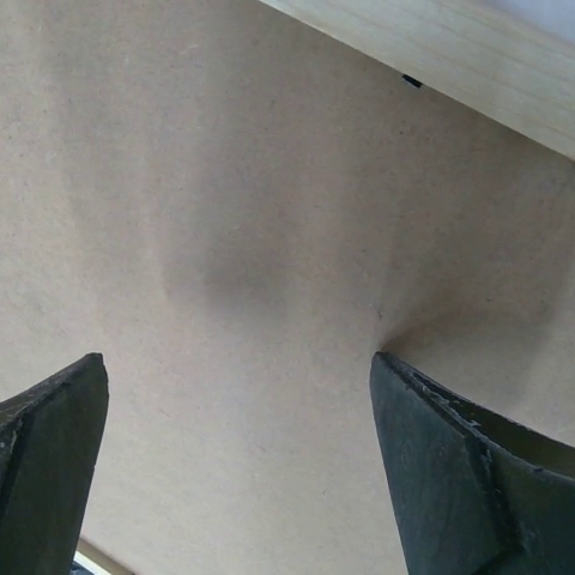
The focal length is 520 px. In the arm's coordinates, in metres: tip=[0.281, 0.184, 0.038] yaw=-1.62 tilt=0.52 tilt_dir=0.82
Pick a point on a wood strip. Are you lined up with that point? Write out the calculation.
Wood strip: at (554, 92)
Spot straight below the gripper: (268, 321)
Gap right in the image ≈ 0.061 m
Gap up in the image ≈ 0.076 m
Image right, in the arm's axes = (cos(yaw), sin(yaw)) = (cos(-1.62), sin(-1.62)) = (-0.049, -0.999)
Image up, in the arm's axes = (-sin(yaw), cos(yaw)) = (0.999, -0.049)
Move = gap right · image right + gap up · image up = 0.061 · (-0.049, -0.999) + 0.076 · (0.999, -0.049) = (0.073, -0.065) m
Target = tip + move = (0.281, 0.184) + (0.073, -0.065) = (0.354, 0.119) m
Length of the move = √(0.073² + (-0.065)²) = 0.098 m
Lined up (within 0.02 m)? 0.098 ≥ 0.02, so no
